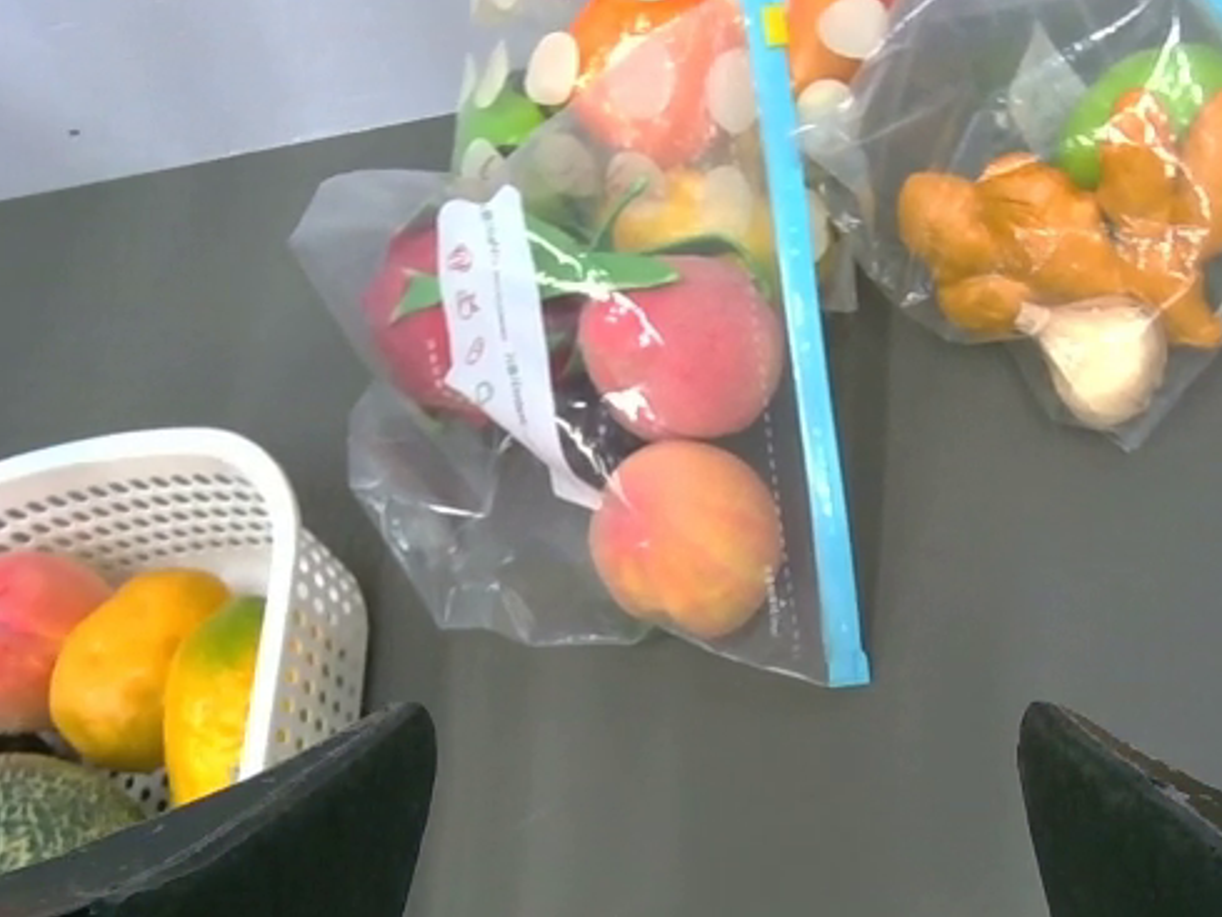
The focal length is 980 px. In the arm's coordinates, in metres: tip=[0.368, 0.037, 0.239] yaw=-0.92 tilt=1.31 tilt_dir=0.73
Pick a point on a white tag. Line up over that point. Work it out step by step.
White tag: at (486, 258)
Going straight down, the gripper lands at: (906, 904)
Offset right in the picture ≈ -0.117 m
Offset up in the picture ≈ 0.205 m
Picture right, in the arm's axes = (cos(yaw), sin(yaw)) = (cos(-0.92), sin(-0.92)) = (0.606, -0.796)
Picture up, in the arm's axes = (-sin(yaw), cos(yaw)) = (0.796, 0.606)
Move = offset right × picture right + offset up × picture up = -0.117 × (0.606, -0.796) + 0.205 × (0.796, 0.606) = (0.092, 0.217) m
Goal = tip + move = (0.368, 0.037) + (0.092, 0.217) = (0.460, 0.254) m
Length of the move = √(0.092² + 0.217²) = 0.236 m
Lined up before moving (within 0.02 m)? 0.236 ≥ 0.02, so no
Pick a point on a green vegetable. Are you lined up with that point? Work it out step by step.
Green vegetable: at (1180, 76)
Going straight down, the gripper lands at: (906, 904)
Offset right in the picture ≈ 0.122 m
Offset up in the picture ≈ 0.251 m
Picture right, in the arm's axes = (cos(yaw), sin(yaw)) = (cos(-0.92), sin(-0.92)) = (0.606, -0.796)
Picture up, in the arm's axes = (-sin(yaw), cos(yaw)) = (0.796, 0.606)
Move = offset right × picture right + offset up × picture up = 0.122 × (0.606, -0.796) + 0.251 × (0.796, 0.606) = (0.274, 0.055) m
Goal = tip + move = (0.368, 0.037) + (0.274, 0.055) = (0.642, 0.092) m
Length of the move = √(0.274² + 0.055²) = 0.279 m
Lined up (within 0.02 m)? 0.279 ≥ 0.02, so no
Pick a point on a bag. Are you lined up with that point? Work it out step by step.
Bag: at (596, 443)
Going straight down, the gripper lands at: (906, 904)
Offset right in the picture ≈ -0.090 m
Offset up in the picture ≈ 0.150 m
Picture right, in the arm's axes = (cos(yaw), sin(yaw)) = (cos(-0.92), sin(-0.92)) = (0.606, -0.796)
Picture up, in the arm's axes = (-sin(yaw), cos(yaw)) = (0.796, 0.606)
Move = offset right × picture right + offset up × picture up = -0.090 × (0.606, -0.796) + 0.150 × (0.796, 0.606) = (0.065, 0.163) m
Goal = tip + move = (0.368, 0.037) + (0.065, 0.163) = (0.433, 0.200) m
Length of the move = √(0.065² + 0.163²) = 0.175 m
Lined up (within 0.02 m)? 0.175 ≥ 0.02, so no
